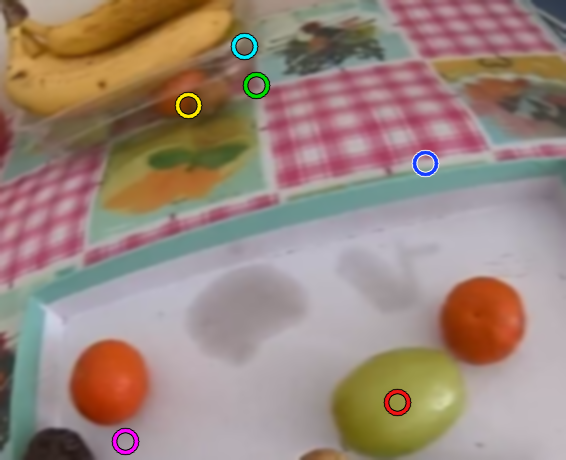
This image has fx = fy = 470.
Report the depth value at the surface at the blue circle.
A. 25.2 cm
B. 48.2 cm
A
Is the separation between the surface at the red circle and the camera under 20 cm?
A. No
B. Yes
B
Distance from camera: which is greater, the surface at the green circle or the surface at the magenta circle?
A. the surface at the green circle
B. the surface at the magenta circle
A
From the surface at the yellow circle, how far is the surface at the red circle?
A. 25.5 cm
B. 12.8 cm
A
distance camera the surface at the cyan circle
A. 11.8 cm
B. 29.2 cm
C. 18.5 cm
B
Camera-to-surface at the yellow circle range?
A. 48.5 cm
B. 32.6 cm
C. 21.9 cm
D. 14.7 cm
B
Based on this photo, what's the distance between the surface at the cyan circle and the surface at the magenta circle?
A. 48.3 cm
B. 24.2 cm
B
